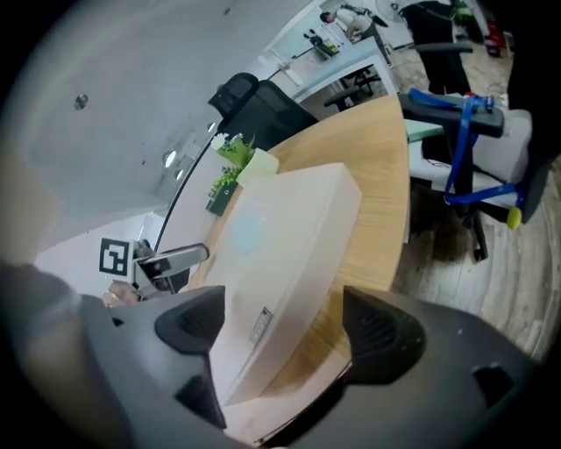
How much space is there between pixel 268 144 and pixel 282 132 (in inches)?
4.42

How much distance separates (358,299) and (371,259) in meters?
0.061

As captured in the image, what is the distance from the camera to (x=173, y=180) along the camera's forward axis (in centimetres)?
438.5

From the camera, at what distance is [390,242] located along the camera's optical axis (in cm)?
9.9

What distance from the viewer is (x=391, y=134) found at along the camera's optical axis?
0.132 metres

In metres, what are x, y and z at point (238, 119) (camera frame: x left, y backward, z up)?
(0.225, -0.608, 0.567)

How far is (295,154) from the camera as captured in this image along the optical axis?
31.0 cm

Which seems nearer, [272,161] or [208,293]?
[208,293]

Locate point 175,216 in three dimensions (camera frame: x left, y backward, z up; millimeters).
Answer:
(549, -594, 31)

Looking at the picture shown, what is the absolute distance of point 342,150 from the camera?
0.639ft

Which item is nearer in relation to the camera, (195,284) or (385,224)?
(385,224)

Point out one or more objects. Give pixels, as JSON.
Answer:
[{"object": "box", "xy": [281, 218]}]

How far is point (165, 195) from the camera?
14.049 ft

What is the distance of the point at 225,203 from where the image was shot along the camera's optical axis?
0.612m

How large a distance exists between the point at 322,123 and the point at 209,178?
24.87 inches

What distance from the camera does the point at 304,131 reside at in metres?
0.333

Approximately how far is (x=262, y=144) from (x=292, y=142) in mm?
395
